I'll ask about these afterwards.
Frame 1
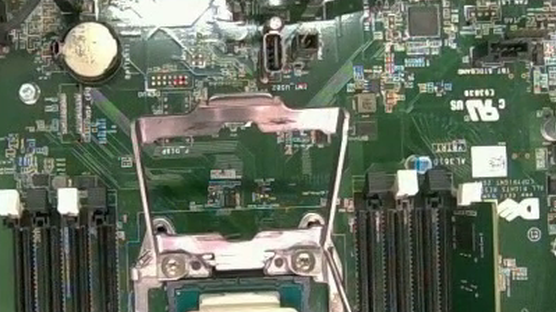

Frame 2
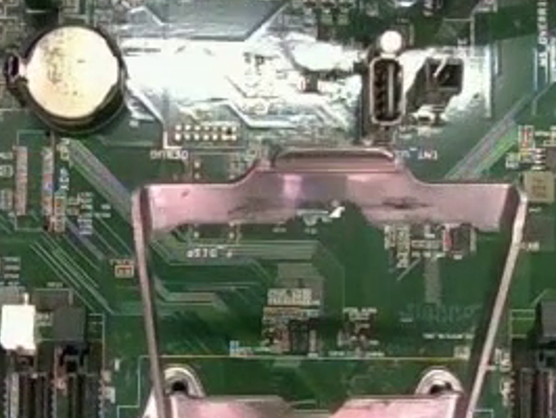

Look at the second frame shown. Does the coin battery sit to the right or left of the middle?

left

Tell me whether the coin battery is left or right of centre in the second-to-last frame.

left

